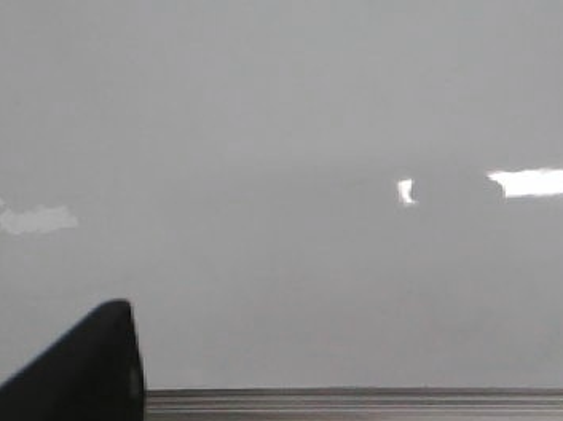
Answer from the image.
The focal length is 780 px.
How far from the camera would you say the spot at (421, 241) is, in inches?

13.0

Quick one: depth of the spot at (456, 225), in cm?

32.6

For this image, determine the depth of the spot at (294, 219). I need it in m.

0.342

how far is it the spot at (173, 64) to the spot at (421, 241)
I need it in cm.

13.5

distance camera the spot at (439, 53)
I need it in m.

0.321

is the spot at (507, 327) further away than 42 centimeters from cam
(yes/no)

No

